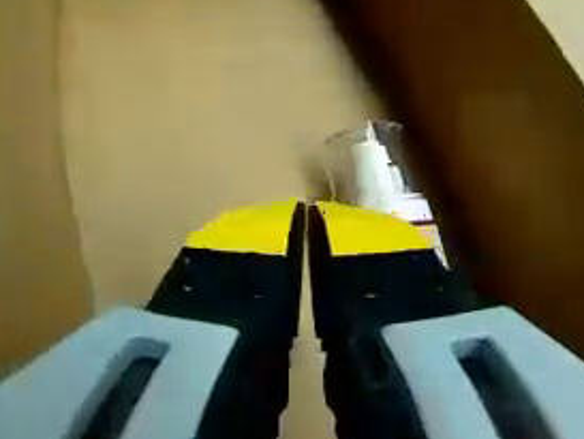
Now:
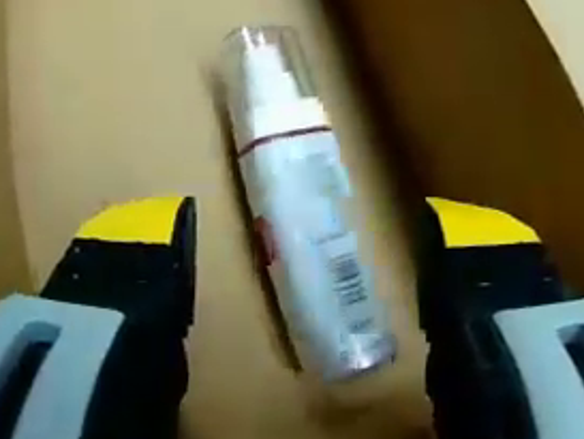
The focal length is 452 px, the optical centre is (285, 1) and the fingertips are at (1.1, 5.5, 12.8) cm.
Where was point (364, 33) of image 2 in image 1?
[427, 125]
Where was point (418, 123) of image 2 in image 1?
[477, 200]
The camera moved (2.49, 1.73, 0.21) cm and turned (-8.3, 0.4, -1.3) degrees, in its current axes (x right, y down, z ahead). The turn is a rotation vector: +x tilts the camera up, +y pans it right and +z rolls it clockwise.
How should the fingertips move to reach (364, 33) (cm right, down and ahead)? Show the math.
Match in image 1: (427, 125)
Lens distortion: too large to triangulate
Depth by eye ≈ 18.9 cm
Right of the camera = (x - centre x) · depth / focal length = (364 - 285) · 18.9 / 452 = 3.3 cm
Down from the camera = (y - centre y) · depth / focal length = (33 - 1) · 18.9 / 452 = 1.3 cm
Offset = (right, down, depth) - fingertips = (3.3, 1.3, 18.9) - (1.1, 5.5, 12.8) = (2.2, -4.2, 6.1) cm
Between the fingers? no
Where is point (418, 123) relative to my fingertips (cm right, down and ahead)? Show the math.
Match in image 1: (477, 200)
Lens distortion: too large to triangulate
Depth by eye ≈ 16.1 cm
Right of the camera ≈ 5.0 cm
Down from the camera ≈ 4.6 cm
Offset = (right, down, depth) - fingertips = (5.0, 4.6, 16.1) - (1.1, 5.5, 12.8) = (3.9, -0.9, 3.3) cm
Between the fingers? no
